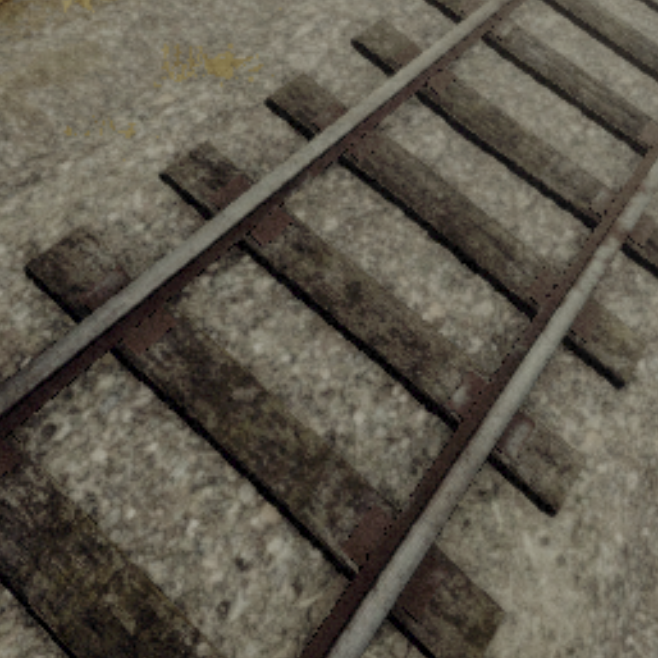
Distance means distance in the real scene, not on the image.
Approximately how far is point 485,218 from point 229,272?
5.67 feet

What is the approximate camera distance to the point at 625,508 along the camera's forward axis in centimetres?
449

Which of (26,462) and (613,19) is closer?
(26,462)

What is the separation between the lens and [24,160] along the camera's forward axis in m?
4.08

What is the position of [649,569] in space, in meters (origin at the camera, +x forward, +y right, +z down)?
(4.50, 1.45, 1.12)

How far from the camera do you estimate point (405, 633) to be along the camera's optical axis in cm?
353

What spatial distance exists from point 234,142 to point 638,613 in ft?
9.96

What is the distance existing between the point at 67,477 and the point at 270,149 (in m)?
2.34

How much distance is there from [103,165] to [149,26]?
145cm

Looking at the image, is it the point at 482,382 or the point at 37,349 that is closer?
the point at 37,349

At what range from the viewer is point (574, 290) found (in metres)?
4.79

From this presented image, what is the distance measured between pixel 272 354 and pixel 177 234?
781 mm

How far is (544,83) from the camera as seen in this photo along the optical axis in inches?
247

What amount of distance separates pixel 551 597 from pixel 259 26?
12.6ft

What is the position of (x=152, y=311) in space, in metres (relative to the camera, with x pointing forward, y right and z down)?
(3.69, -0.82, -0.08)

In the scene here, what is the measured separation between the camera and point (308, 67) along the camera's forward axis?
208 inches

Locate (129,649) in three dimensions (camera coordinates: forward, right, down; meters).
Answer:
(2.95, -0.73, 1.14)

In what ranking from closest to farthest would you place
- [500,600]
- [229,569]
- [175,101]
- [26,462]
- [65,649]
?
[65,649]
[26,462]
[229,569]
[500,600]
[175,101]

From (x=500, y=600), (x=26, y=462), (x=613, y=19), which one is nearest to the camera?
(x=26, y=462)

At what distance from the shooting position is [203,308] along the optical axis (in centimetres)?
394

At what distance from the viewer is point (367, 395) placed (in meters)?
4.10

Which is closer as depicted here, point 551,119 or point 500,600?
point 500,600

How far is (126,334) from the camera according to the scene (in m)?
3.57
